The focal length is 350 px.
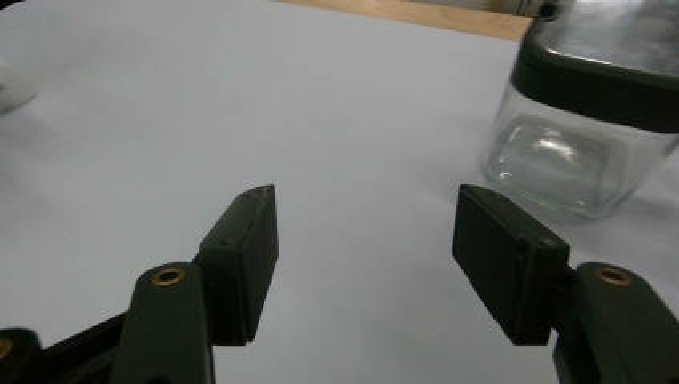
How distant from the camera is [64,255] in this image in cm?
21.0

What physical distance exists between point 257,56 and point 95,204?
18.3 centimetres

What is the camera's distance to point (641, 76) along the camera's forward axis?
0.416 feet

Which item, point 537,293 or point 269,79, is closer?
point 537,293

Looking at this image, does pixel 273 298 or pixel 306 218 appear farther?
pixel 306 218

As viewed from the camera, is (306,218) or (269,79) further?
(269,79)

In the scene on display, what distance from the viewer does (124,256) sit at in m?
0.205

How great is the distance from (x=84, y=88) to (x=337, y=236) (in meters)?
0.289

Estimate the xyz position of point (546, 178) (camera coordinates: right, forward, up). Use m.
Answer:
(0.119, 0.197, 0.007)

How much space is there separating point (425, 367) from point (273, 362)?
70 mm

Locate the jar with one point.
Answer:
[583, 127]

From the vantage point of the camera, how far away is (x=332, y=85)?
0.284 m

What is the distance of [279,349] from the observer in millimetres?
165

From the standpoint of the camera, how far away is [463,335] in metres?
0.161

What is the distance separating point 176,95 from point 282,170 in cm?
13.8

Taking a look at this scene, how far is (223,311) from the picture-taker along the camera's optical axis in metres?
0.070

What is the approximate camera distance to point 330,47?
1.042ft

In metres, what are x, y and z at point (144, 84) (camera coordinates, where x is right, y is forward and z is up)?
(-0.175, 0.312, 0.097)
